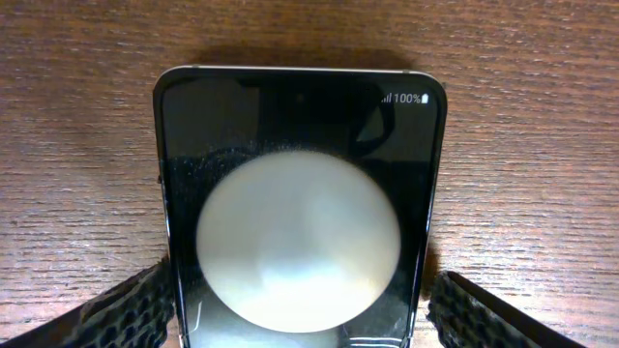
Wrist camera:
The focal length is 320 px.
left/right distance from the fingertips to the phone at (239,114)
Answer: 1.6 cm to the left
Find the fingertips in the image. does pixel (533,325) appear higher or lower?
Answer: lower
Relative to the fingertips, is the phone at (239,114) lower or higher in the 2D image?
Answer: higher
